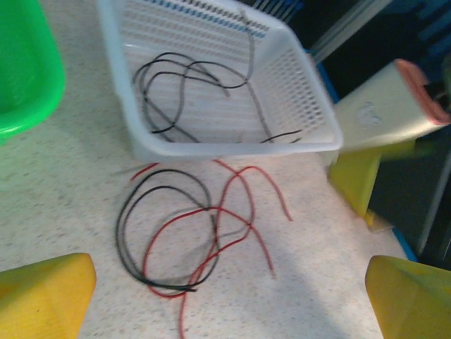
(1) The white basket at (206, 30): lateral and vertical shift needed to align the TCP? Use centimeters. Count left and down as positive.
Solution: (4.1, -7.2)
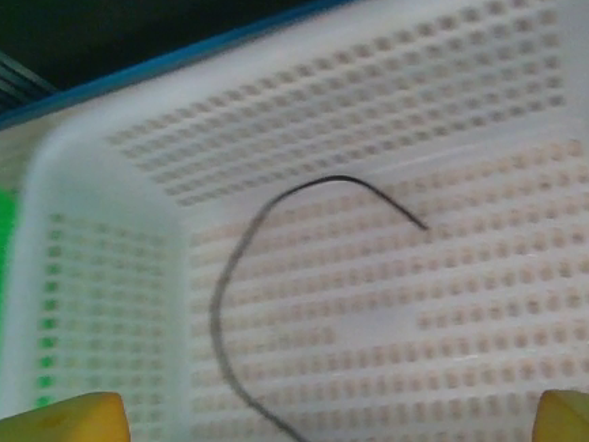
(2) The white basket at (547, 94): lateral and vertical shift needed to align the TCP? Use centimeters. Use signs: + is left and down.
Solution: (-11.6, -0.9)
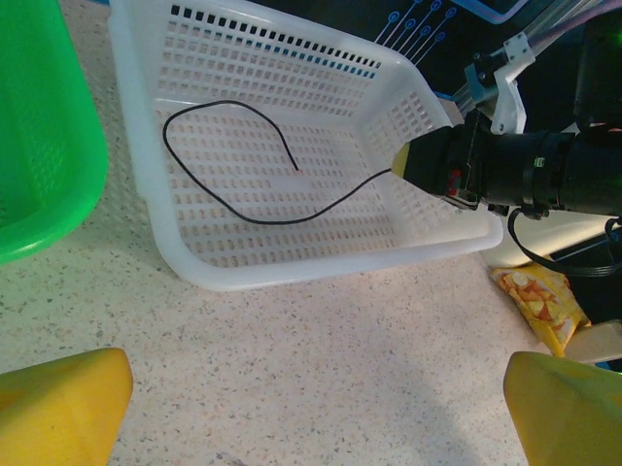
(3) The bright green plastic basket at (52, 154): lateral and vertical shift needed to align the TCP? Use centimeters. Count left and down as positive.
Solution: (16.6, -0.9)
